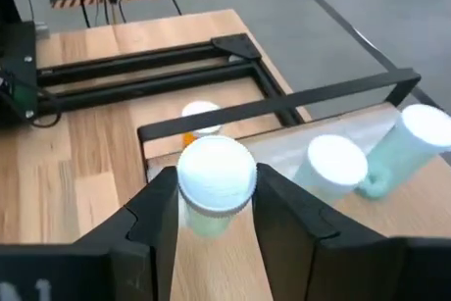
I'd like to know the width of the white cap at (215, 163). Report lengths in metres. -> approximately 0.024 metres
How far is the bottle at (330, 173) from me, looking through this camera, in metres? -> approximately 0.134 metres
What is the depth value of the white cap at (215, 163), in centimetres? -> approximately 9.9 centimetres
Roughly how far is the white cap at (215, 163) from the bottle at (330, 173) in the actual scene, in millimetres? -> approximately 64 millimetres
